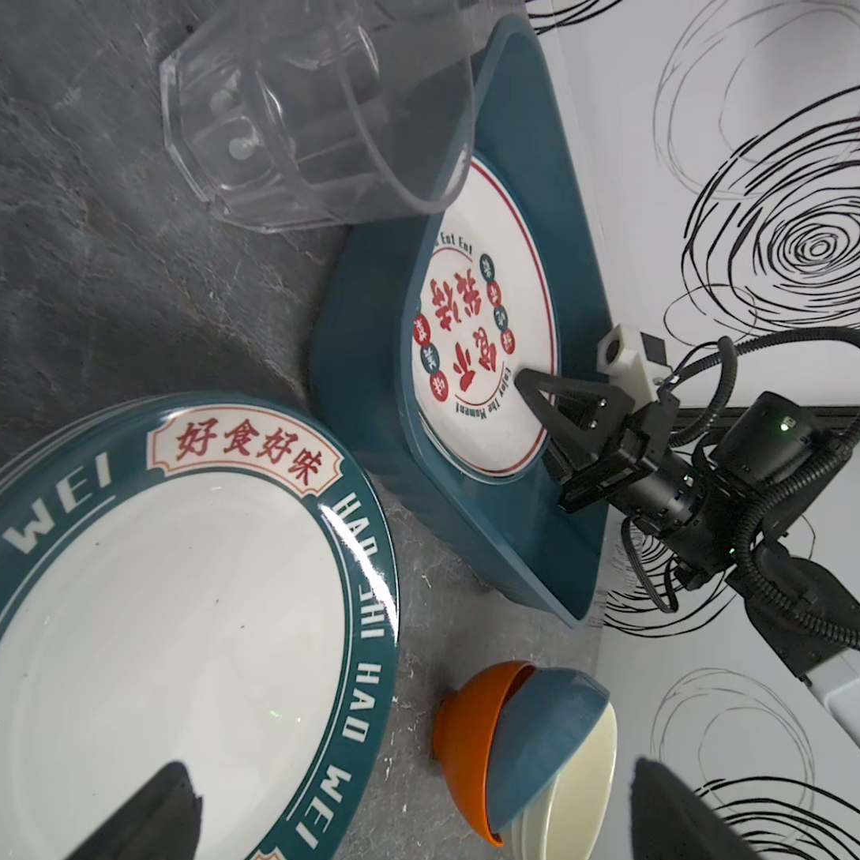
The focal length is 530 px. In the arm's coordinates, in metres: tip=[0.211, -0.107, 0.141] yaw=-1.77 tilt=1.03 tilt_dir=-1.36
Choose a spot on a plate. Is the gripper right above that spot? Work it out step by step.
Plate: at (149, 610)
Where the gripper would land: (61, 633)
Error right in the image ≈ 0.028 m
Error up in the image ≈ -0.002 m
Image right, in the arm's axes = (cos(yaw), sin(yaw)) = (cos(-1.77), sin(-1.77)) = (-0.198, -0.980)
Image up, in the arm's axes = (-sin(yaw), cos(yaw)) = (0.980, -0.198)
Move = error right × image right + error up × image up = 0.028 × (-0.198, -0.980) + (-0.002) × (0.980, -0.198) = (-0.008, -0.027) m
Target = tip + move = (0.211, -0.107) + (-0.008, -0.027) = (0.203, -0.134) m
Length of the move = √((-0.008)² + (-0.027)²) = 0.028 m
Lined up (within 0.02 m)? 0.028 ≥ 0.02, so no
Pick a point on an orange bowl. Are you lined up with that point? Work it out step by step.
Orange bowl: at (471, 708)
Where the gripper would land: (61, 633)
Error right in the image ≈ 0.230 m
Error up in the image ≈ -0.121 m
Image right, in the arm's axes = (cos(yaw), sin(yaw)) = (cos(-1.77), sin(-1.77)) = (-0.198, -0.980)
Image up, in the arm's axes = (-sin(yaw), cos(yaw)) = (0.980, -0.198)
Move = error right × image right + error up × image up = 0.230 × (-0.198, -0.980) + (-0.121) × (0.980, -0.198) = (-0.164, -0.201) m
Target = tip + move = (0.211, -0.107) + (-0.164, -0.201) = (0.047, -0.308) m
Length of the move = √((-0.164)² + (-0.201)²) = 0.259 m
Lined up (within 0.02 m)? 0.259 ≥ 0.02, so no
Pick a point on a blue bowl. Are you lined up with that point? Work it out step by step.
Blue bowl: at (550, 715)
Where the gripper would land: (61, 633)
Error right in the image ≈ 0.229 m
Error up in the image ≈ -0.109 m
Image right, in the arm's axes = (cos(yaw), sin(yaw)) = (cos(-1.77), sin(-1.77)) = (-0.198, -0.980)
Image up, in the arm's axes = (-sin(yaw), cos(yaw)) = (0.980, -0.198)
Move = error right × image right + error up × image up = 0.229 × (-0.198, -0.980) + (-0.109) × (0.980, -0.198) = (-0.152, -0.203) m
Target = tip + move = (0.211, -0.107) + (-0.152, -0.203) = (0.059, -0.310) m
Length of the move = √((-0.152)² + (-0.203)²) = 0.254 m
Lined up (within 0.02 m)? 0.254 ≥ 0.02, so no
